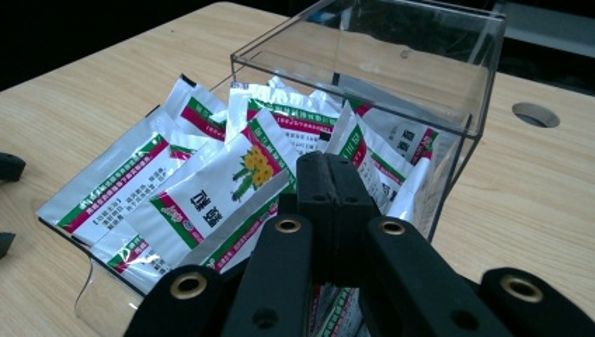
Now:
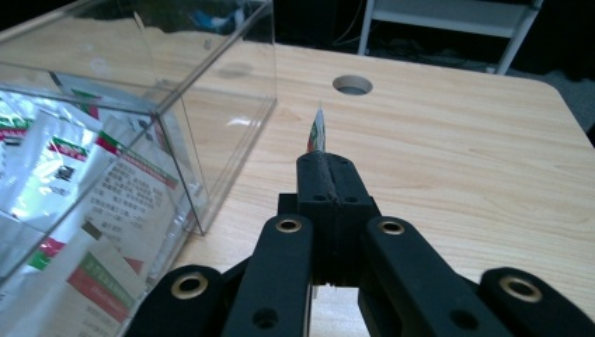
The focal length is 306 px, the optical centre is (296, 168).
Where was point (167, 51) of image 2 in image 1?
[358, 53]
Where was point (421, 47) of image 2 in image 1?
[539, 70]
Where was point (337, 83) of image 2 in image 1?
[515, 110]
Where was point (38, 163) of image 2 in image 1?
hidden
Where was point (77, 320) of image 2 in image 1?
hidden
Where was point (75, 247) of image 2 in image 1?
hidden
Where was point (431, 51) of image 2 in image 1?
[550, 76]
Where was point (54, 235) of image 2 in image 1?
hidden
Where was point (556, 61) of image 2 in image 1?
out of view
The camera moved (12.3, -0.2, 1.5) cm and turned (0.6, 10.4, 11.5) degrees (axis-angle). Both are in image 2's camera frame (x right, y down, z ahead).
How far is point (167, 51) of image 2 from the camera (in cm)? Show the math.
Match in image 1: (358, 53)
Lens distortion: small
With the camera's turn undone = (358, 53) rotated by (-0.6, -10.4, -11.5) degrees = (279, 54)
Parallax in x = 279 - 167 = 112 px
Pixels from centre = 279 - 296 = -17 px
Depth = (focal length * move right - pixels from centre * move ahead) / parallax = (306 * 12.3 - (-17) * 1.5) / 112 = (3763.8 - (-25.5)) / 112 = 3789.3 / 112 = 33.8 cm
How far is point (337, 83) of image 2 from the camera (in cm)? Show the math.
Match in image 1: (515, 110)
Lens distortion: small
With the camera's turn undone = (515, 110) rotated by (-0.6, -10.4, -11.5) degrees = (426, 86)
Parallax in x = 426 - 337 = 89 px
Pixels from centre = 426 - 296 = 130 px
Depth = (focal length * move right - pixels from centre * move ahead) / parallax = (306 * 12.3 - 130 * 1.5) / 89 = (3763.8 - 195) / 89 = 3568.8 / 89 = 40.1 cm
